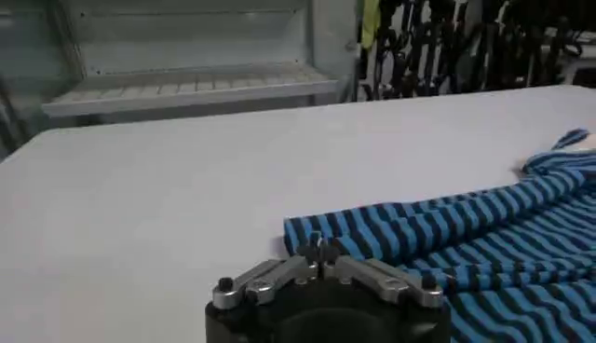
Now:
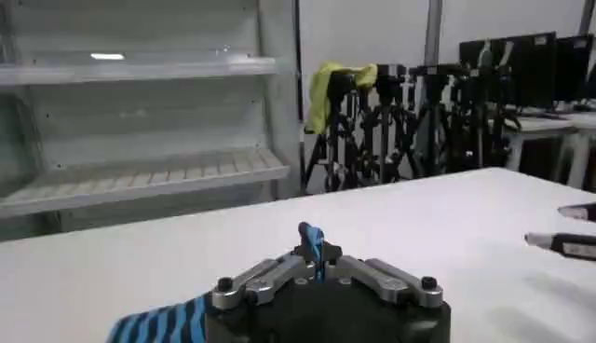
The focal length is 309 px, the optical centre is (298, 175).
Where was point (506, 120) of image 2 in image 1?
[566, 45]
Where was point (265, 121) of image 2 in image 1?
[306, 35]
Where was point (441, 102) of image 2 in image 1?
[497, 22]
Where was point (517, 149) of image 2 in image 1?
[569, 77]
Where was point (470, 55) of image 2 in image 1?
out of view
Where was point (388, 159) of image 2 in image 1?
[431, 83]
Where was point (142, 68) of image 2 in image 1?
out of view
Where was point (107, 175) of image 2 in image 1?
[150, 83]
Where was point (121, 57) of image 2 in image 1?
out of view
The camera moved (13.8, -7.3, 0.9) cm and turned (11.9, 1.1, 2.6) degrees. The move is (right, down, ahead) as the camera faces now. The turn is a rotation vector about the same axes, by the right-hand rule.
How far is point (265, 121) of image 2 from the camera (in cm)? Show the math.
Match in image 1: (306, 35)
Lens distortion: small
With the camera's turn undone = (306, 35) rotated by (-11.9, -1.1, -2.6) degrees = (295, 107)
Shift in x = 295 − 265 = 30 px
Pixels from centre = 295 − 298 = -3 px
Depth = (focal length × move right − pixels from centre × move ahead) ÷ shift = (309 × 13.8 − (-3) × 0.9) ÷ 30 = (4264.2 − (-2.7)) ÷ 30 = 4266.9 ÷ 30 = 142.2 cm
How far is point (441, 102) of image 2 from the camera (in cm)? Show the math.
Match in image 1: (497, 22)
Lens distortion: small
With the camera's turn undone = (497, 22) rotated by (-11.9, -1.1, -2.6) degrees = (469, 89)
Shift in x = 469 − 441 = 28 px
Pixels from centre = 469 − 298 = 171 px
Depth = (focal length × move right − pixels from centre × move ahead) ÷ shift = (309 × 13.8 − 171 × 0.9) ÷ 28 = (4264.2 − 153.9) ÷ 28 = 4110.3 ÷ 28 = 146.8 cm
